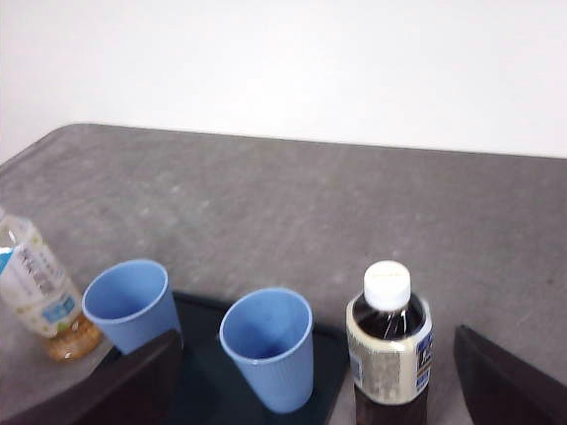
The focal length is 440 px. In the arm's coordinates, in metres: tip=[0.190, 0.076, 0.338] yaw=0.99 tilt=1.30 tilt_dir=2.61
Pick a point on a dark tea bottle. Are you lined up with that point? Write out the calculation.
Dark tea bottle: pixel (390, 360)
Going straight down, the gripper lands: below the image
Error right in the image ≈ 0.025 m
Error up in the image ≈ 0.109 m
Image right, in the arm's axes = (cos(yaw), sin(yaw)) = (cos(0.99), sin(0.99)) = (0.549, 0.836)
Image up, in the arm's axes = (-sin(yaw), cos(yaw)) = (-0.836, 0.549)
Move = error right * image right + error up * image up = 0.025 * (0.549, 0.836) + 0.109 * (-0.836, 0.549) = (-0.077, 0.081) m
New position = tip + move = (0.190, 0.076) + (-0.077, 0.081) = (0.113, 0.157) m
Length of the move = sqrt((-0.077)^2 + 0.081^2) = 0.112 m
Lined up (within 0.02 m)? 0.112 >= 0.02, so no
